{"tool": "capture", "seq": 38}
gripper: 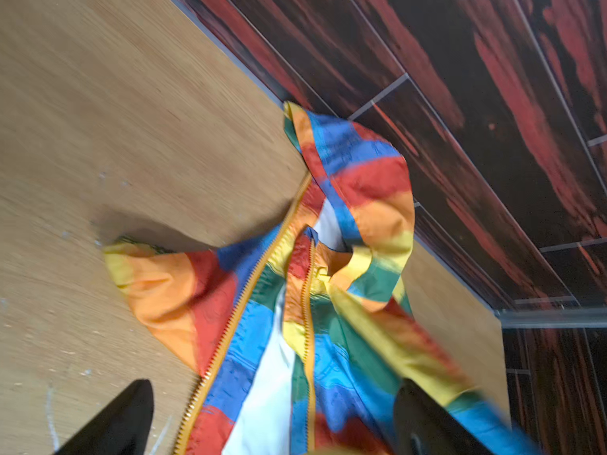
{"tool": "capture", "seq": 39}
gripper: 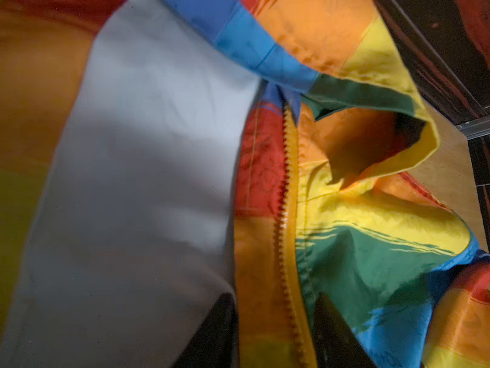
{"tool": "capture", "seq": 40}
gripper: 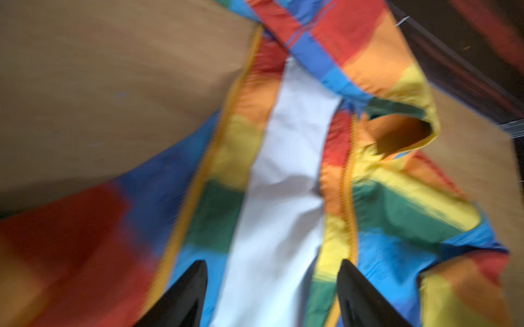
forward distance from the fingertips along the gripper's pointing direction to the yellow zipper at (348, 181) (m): 0.115
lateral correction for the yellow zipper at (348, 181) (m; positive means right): 0.089
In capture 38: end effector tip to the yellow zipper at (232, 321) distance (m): 0.187
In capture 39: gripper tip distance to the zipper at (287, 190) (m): 0.053
